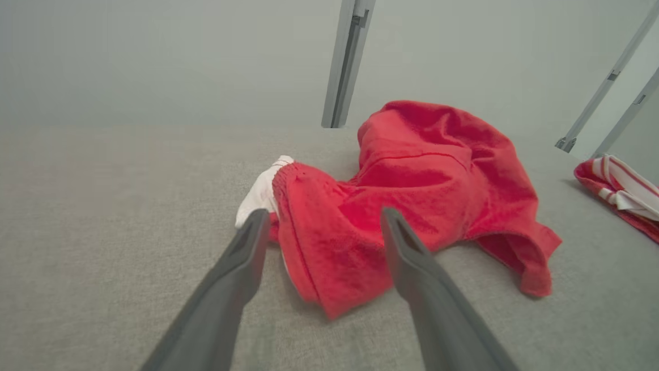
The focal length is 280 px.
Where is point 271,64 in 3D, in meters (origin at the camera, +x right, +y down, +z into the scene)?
(-0.119, -0.250, 0.585)

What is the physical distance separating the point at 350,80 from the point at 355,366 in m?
0.644

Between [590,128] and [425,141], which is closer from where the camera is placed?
[425,141]

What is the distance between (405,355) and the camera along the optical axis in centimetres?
14.6

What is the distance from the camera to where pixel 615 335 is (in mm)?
177

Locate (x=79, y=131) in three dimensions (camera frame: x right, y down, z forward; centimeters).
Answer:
(-26.2, -5.6, 28.5)

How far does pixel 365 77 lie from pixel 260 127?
16.41 inches

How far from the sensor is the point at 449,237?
182 millimetres

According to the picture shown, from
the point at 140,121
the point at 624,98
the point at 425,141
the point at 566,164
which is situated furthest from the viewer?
the point at 624,98

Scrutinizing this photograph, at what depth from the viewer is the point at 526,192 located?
0.684ft

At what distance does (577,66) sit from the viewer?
878mm

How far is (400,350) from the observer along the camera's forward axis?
0.483 feet

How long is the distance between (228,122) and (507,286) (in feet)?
1.945

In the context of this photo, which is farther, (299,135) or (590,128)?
(590,128)

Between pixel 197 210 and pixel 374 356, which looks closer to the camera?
pixel 374 356

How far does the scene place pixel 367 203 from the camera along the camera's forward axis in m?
0.169

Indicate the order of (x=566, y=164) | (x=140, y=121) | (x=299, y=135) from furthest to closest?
(x=140, y=121), (x=566, y=164), (x=299, y=135)

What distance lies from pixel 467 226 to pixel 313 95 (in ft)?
1.745

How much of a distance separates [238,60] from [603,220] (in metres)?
0.622

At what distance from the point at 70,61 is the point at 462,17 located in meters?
0.807

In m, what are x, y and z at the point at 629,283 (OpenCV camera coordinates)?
(0.257, 0.084, 0.221)

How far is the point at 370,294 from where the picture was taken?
0.149 m

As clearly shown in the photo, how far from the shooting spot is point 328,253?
14.6cm
